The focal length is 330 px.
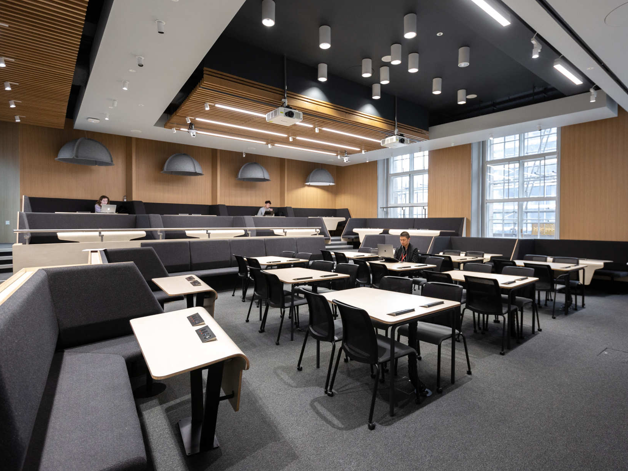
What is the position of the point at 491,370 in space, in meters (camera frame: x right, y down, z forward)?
(1.85, 1.40, 3.41)

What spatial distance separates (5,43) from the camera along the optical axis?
5.02 meters

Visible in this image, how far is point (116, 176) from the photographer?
11.2 m

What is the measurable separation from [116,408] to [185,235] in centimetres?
685

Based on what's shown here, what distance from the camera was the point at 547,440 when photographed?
91.2 inches

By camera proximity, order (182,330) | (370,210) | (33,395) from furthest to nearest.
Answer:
(370,210)
(182,330)
(33,395)

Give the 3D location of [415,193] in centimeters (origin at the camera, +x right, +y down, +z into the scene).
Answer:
(423, -177, 1361)

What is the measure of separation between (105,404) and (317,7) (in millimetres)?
5871

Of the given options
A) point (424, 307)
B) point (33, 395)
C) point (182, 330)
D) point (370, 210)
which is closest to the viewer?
point (33, 395)

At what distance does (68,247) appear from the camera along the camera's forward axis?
6.49 meters

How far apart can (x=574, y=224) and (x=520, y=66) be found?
4.54m

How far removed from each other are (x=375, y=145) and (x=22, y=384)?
10623 millimetres

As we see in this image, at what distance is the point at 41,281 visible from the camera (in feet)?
8.31

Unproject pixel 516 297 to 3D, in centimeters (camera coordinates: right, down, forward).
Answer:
(280, 86, 450)

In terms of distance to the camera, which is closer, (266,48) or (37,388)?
(37,388)

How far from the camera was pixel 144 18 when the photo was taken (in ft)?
14.5

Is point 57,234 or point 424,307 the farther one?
point 57,234

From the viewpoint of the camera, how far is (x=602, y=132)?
8.05 m

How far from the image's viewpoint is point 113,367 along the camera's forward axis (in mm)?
2405

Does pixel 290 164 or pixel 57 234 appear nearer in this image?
pixel 57 234

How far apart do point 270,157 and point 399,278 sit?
455 inches

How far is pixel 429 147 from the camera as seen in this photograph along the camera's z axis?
11597 millimetres

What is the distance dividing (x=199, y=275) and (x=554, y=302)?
633 centimetres
